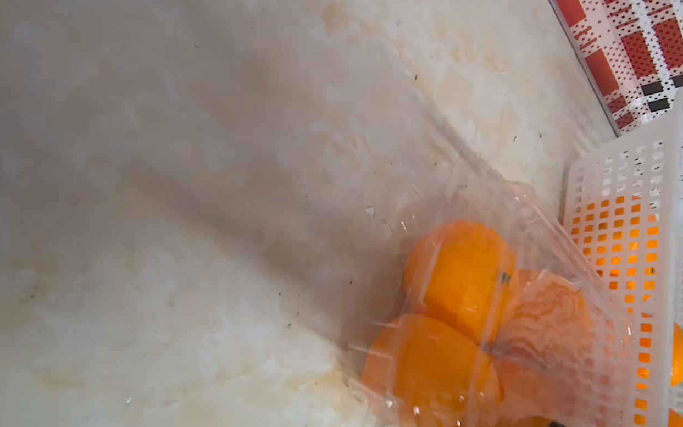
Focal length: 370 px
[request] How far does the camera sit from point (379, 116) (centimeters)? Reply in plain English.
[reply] Along the camera's viewing axis, point (379, 116) is 24.4 cm out.
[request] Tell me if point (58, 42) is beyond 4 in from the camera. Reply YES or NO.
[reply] YES
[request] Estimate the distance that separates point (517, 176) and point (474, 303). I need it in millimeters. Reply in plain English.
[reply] Point (474, 303) lies at a distance from point (517, 176) of about 181 mm.
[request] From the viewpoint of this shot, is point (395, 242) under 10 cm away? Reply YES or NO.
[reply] NO
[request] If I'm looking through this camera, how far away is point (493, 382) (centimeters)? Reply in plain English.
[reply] Point (493, 382) sits 18.6 cm from the camera.
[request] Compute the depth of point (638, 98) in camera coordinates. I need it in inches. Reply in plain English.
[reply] In camera coordinates, point (638, 98) has a depth of 19.6 in.
